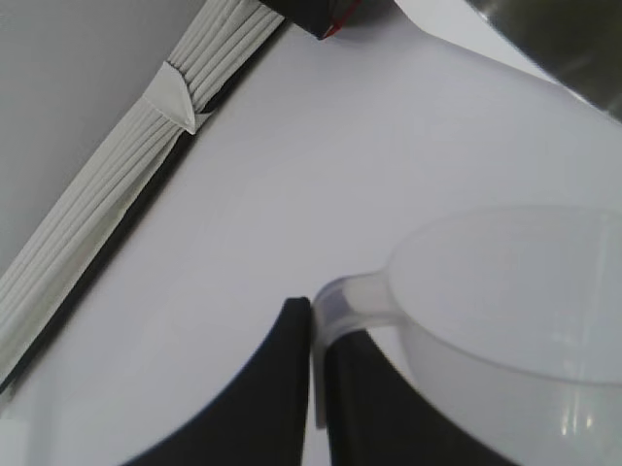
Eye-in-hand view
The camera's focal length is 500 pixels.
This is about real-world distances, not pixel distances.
need distance the spot at <388, 165> to the spot at <16, 283>
Answer: It comes to 147.4 centimetres.
Camera-to-spot at <103, 201> range?
Answer: 171.0 centimetres or so.
What is the depth value of the spot at <182, 100>?
Answer: Roughly 172.2 centimetres.
From where this photo was taken, how far away is the spot at <243, 396>?
Answer: Approximately 7.9 centimetres.
I'd like the distance from the camera to the spot at <457, 114>.
Answer: Estimated at 68.5 centimetres.
At what distance from the camera does the spot at <400, 430> appear?
Answer: I'd say 6.9 centimetres.
